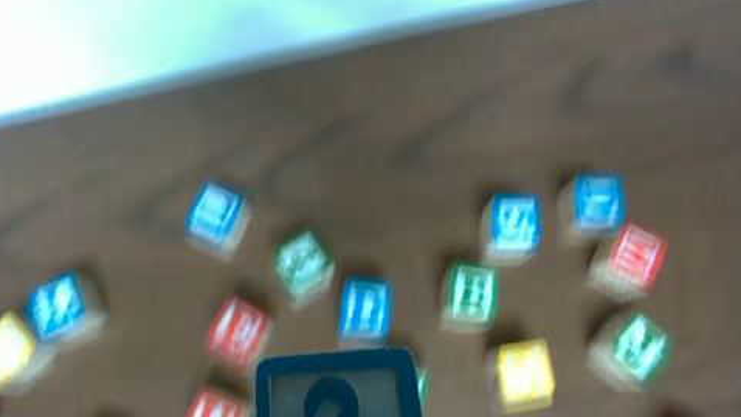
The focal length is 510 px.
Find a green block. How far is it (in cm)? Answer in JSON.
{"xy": [641, 344], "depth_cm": 31.0}
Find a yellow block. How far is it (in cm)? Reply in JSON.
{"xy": [524, 358], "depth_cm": 30.9}
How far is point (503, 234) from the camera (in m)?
0.327
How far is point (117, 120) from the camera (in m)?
0.379
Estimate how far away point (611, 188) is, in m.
0.333
